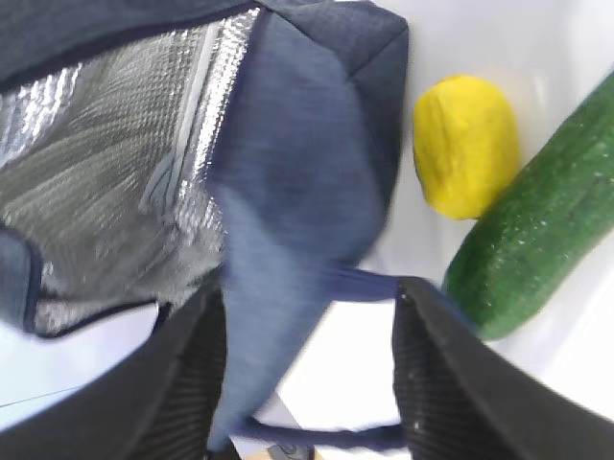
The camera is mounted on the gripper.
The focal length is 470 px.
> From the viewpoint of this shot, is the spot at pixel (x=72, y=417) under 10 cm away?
yes
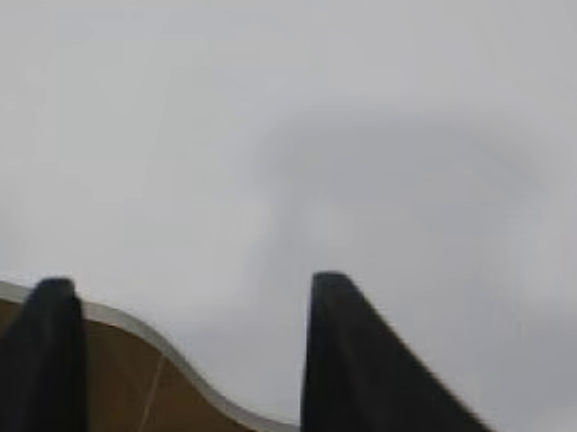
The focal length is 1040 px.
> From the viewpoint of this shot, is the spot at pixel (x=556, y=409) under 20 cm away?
no
